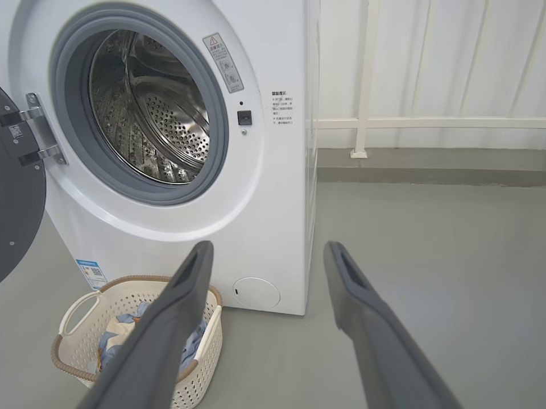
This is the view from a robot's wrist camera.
The spot at pixel (370,48): how much farther than the spot at pixel (294,329), in mm? 410 millimetres
distance camera the spot at pixel (82,142)
Use mm. 495 millimetres
distance from camera to the spot at pixel (62,149), in mm? 503 millimetres
I need the actual distance from the spot at pixel (294,329) to the spot at pixel (405,186), not the on-screen one. Use mm. 788 millimetres
Of the spot at pixel (141,262) and the spot at pixel (429,66), which one is farther from the camera? the spot at pixel (429,66)
